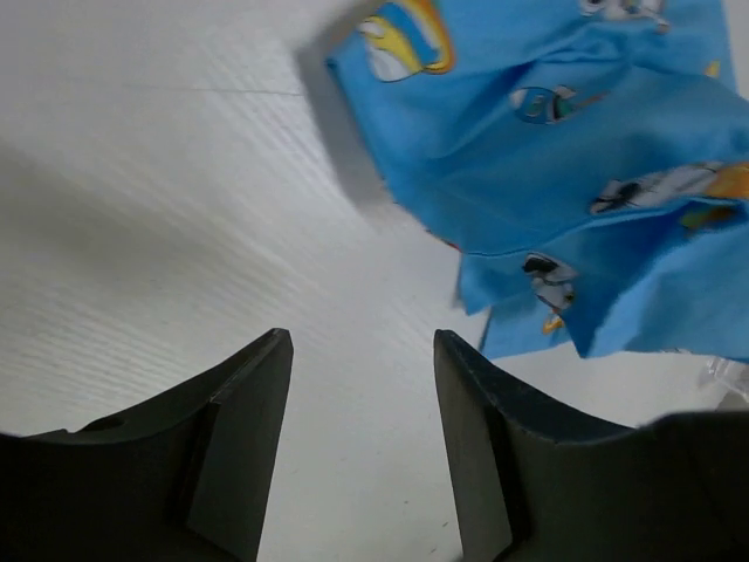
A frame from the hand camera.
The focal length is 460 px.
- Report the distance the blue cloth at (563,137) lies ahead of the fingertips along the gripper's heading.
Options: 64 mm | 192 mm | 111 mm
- 111 mm
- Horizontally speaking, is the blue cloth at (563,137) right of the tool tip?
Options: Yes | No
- Yes
